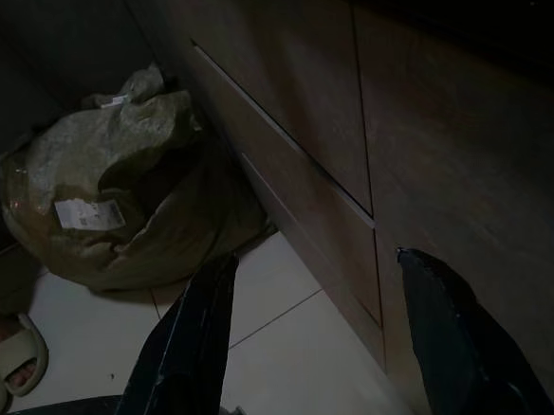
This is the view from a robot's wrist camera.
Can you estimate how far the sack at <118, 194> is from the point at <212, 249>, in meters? Straight line: 0.287 meters.
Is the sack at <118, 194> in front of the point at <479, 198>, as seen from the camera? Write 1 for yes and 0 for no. 0
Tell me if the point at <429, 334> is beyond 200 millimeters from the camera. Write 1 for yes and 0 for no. 0
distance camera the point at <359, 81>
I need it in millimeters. 213 millimeters.
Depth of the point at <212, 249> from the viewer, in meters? 0.973 meters.
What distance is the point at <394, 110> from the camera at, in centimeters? 19.6 centimeters.
